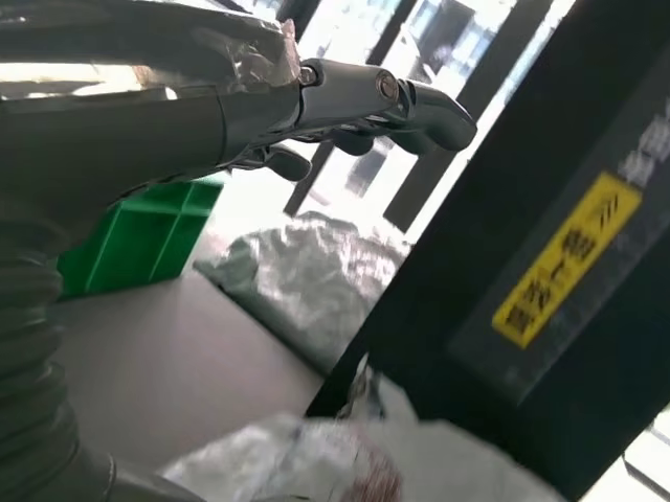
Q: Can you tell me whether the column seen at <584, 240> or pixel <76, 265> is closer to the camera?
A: The column seen at <584, 240>
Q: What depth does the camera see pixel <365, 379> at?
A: ~26.5 centimeters
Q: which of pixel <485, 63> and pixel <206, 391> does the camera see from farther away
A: Pixel <485, 63>
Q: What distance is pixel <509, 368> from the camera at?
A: ~23.5 centimeters
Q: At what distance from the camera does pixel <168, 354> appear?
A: ~26.9 centimeters
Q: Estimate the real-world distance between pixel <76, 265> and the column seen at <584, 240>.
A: ~28.1 centimeters
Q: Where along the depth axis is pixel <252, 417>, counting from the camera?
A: ~25.7 centimeters
